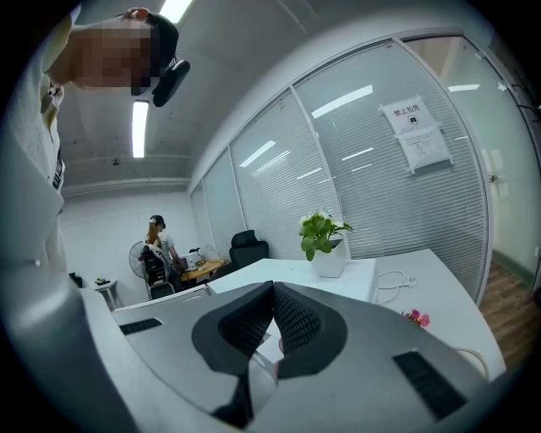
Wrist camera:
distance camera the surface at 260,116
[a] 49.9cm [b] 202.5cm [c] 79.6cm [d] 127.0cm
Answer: [d]
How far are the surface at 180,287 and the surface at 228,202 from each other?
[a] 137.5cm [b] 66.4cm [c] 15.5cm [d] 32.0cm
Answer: [a]
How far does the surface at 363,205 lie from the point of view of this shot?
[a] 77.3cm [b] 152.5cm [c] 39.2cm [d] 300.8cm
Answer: [a]
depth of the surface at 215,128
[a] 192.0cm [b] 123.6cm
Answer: [a]
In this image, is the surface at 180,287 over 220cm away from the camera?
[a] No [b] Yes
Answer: [a]
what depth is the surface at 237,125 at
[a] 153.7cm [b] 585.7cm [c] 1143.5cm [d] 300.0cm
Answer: [a]
